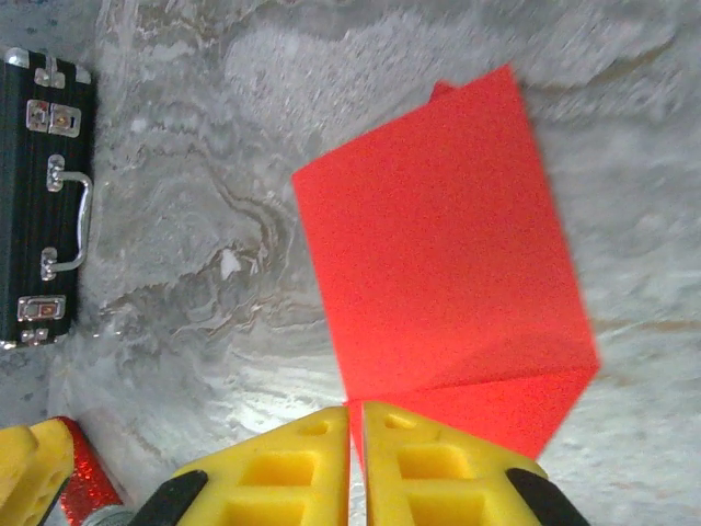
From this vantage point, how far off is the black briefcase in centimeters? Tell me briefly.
Maybe 38.6cm.
